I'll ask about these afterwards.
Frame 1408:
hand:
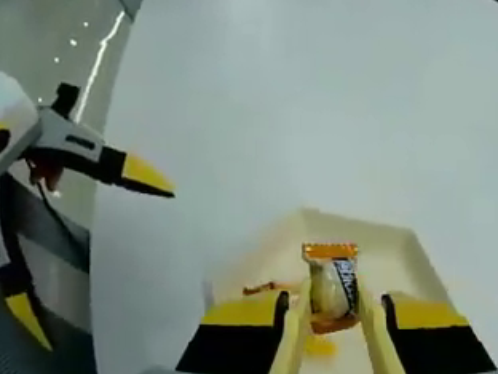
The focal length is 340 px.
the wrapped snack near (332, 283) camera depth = 12.8cm
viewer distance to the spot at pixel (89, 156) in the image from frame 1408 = 25.4cm
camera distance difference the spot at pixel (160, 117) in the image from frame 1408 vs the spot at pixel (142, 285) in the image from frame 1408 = 16.1cm
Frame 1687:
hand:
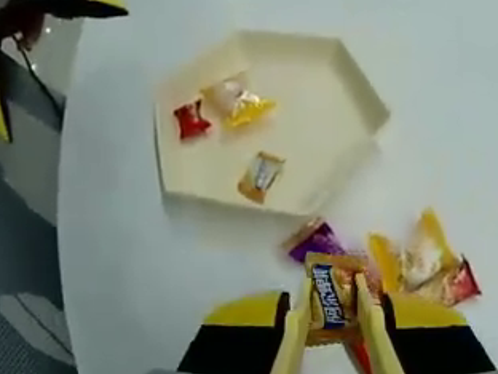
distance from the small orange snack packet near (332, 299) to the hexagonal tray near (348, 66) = 25.4cm
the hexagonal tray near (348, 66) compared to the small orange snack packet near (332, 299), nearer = the small orange snack packet
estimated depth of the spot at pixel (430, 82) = 31.5cm
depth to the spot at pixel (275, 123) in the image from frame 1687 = 31.3cm
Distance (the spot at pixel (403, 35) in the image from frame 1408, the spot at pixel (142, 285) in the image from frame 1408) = 68.1cm
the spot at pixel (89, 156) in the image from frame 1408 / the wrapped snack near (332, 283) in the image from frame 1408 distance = 21.4cm
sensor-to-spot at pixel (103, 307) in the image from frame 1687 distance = 26.5cm
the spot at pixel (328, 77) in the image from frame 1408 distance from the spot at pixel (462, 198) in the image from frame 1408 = 29.8cm
